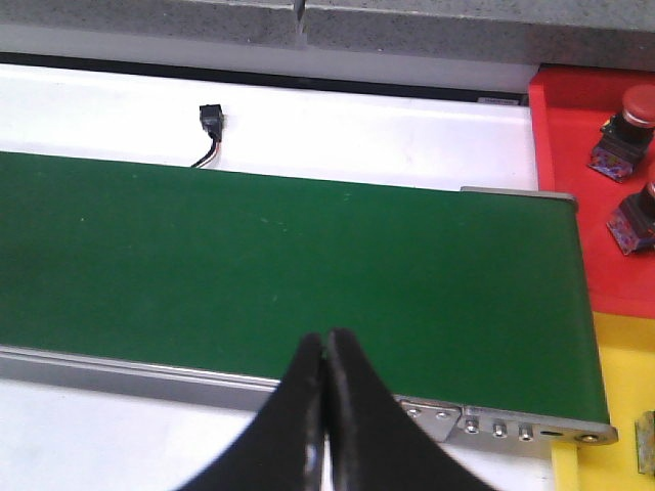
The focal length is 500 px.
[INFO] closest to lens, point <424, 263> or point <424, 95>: point <424, 263>
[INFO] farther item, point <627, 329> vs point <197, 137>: point <197, 137>
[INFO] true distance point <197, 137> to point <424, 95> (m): 0.23
